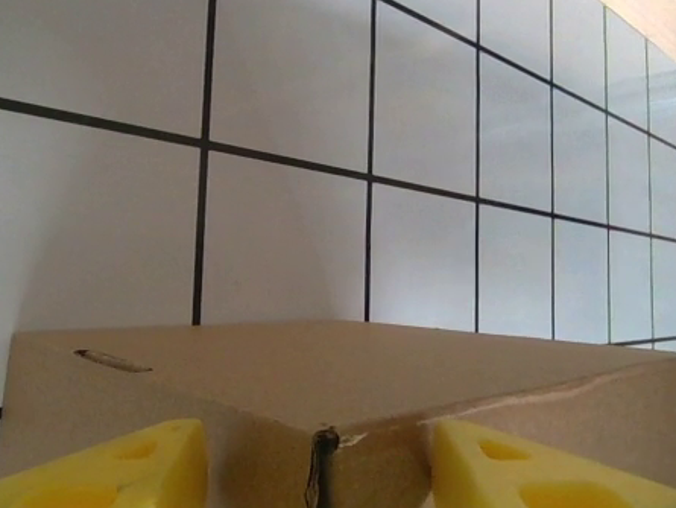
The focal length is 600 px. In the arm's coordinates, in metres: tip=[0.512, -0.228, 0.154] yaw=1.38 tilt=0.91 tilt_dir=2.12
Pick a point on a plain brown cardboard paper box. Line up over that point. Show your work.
Plain brown cardboard paper box: pixel (318, 414)
Where the gripper would land: (316, 447)
Offset right in the picture ≈ -0.001 m
Offset up in the picture ≈ 0.006 m
Picture right, in the arm's axes = (cos(yaw), sin(yaw)) = (cos(1.38), sin(1.38)) = (0.190, 0.982)
Picture up, in the arm's axes = (-sin(yaw), cos(yaw)) = (-0.982, 0.190)
Move = offset right × picture right + offset up × picture up = -0.001 × (0.190, 0.982) + 0.006 × (-0.982, 0.190) = (-0.006, 0.000) m
Goal = tip + move = (0.512, -0.228) + (-0.006, 0.000) = (0.506, -0.228) m
Distance to move = √((-0.006)² + 0.000²) = 0.006 m
Lined up to begin with (within 0.02 m)? 0.006 < 0.02, so yes
